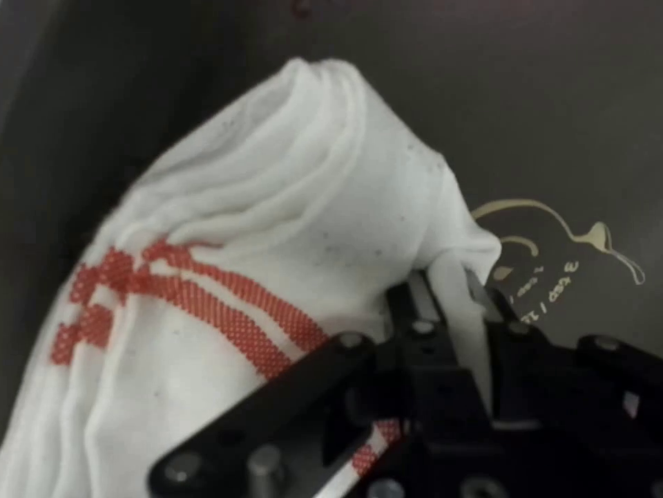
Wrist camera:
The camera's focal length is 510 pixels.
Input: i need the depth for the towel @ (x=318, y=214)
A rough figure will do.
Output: 0.14 m
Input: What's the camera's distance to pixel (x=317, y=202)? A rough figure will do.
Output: 0.14 m
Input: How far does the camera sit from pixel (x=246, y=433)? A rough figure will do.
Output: 0.09 m
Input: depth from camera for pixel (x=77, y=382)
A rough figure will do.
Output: 0.14 m
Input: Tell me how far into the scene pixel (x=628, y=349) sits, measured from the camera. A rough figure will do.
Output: 0.12 m
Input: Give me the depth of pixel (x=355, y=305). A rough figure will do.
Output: 0.15 m
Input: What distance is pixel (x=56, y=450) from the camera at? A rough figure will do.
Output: 0.14 m
